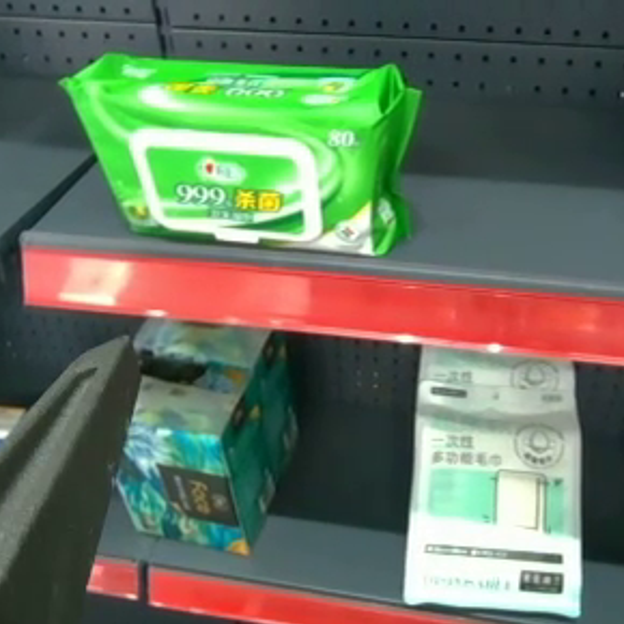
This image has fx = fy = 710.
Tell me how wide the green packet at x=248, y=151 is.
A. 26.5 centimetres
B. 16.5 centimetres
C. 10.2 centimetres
C
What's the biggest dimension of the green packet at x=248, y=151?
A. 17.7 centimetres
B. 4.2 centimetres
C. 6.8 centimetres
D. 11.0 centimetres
A
